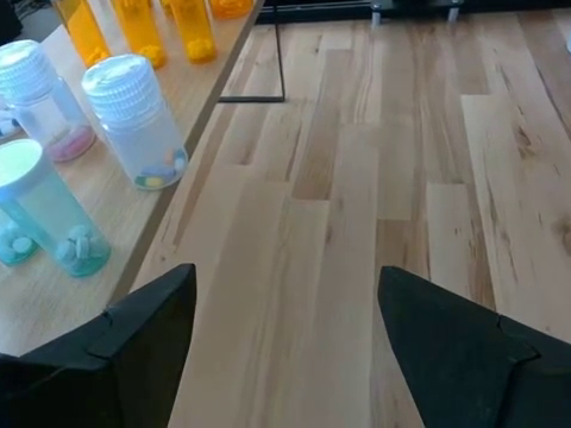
**Which would the camera see as farther away: the spot at (263, 335) or the spot at (411, 82)?
Options: the spot at (263, 335) | the spot at (411, 82)**
the spot at (411, 82)

**For the spot at (188, 313) and the spot at (504, 226), whose distance to the camera is larger?
Options: the spot at (504, 226) | the spot at (188, 313)**
the spot at (504, 226)

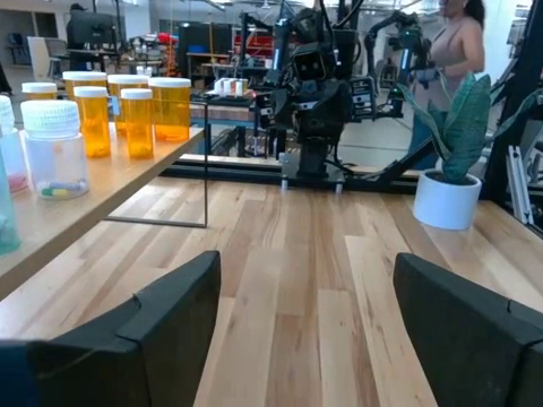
**Which would the camera see as farther away: the spot at (14, 144) or the spot at (277, 253)?
Options: the spot at (277, 253) | the spot at (14, 144)**
the spot at (277, 253)

**For the spot at (527, 52) and the spot at (277, 262), whose distance to the camera is larger?
Options: the spot at (527, 52) | the spot at (277, 262)**
the spot at (527, 52)

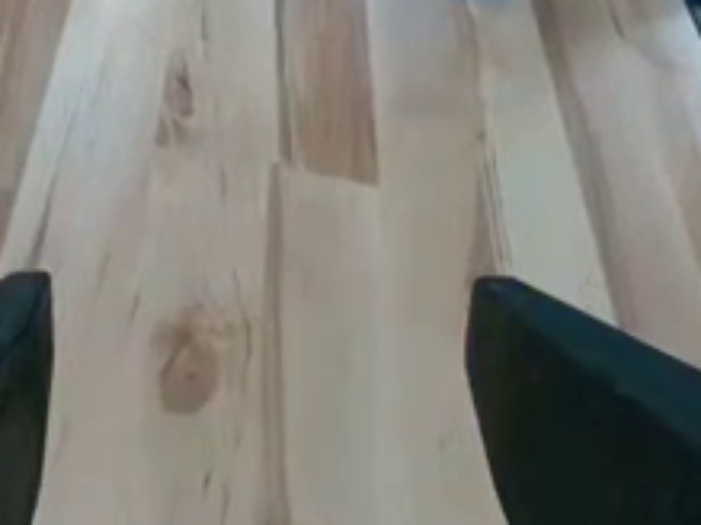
**Which would the camera see as farther away: the spot at (696, 513) or the spot at (68, 360)?
Options: the spot at (68, 360) | the spot at (696, 513)**
the spot at (68, 360)

**For the spot at (648, 56) and the spot at (520, 369), whose distance to the camera is larger?
Options: the spot at (648, 56) | the spot at (520, 369)**
the spot at (648, 56)

